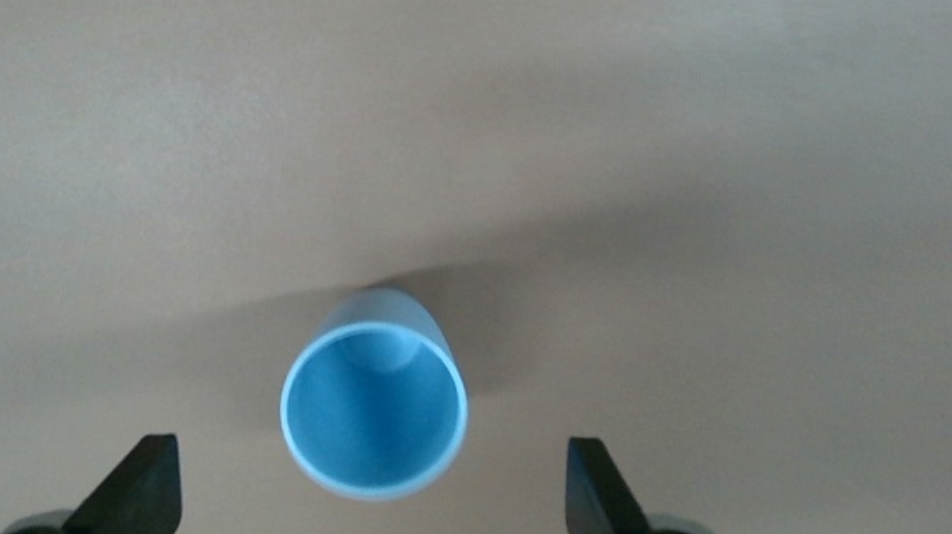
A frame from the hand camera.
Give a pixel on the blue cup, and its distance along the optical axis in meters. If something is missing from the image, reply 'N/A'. [374, 407], 0.340 metres
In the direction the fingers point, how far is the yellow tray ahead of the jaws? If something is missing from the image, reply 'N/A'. N/A
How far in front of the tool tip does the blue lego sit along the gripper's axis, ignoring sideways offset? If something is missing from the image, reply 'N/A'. N/A
